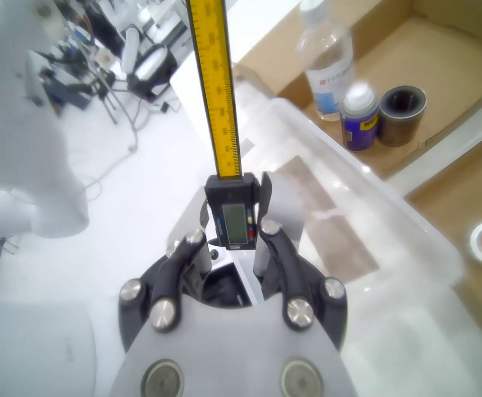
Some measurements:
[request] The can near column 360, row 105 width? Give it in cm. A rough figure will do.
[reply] 4
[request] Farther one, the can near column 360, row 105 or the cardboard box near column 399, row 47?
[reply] cardboard box
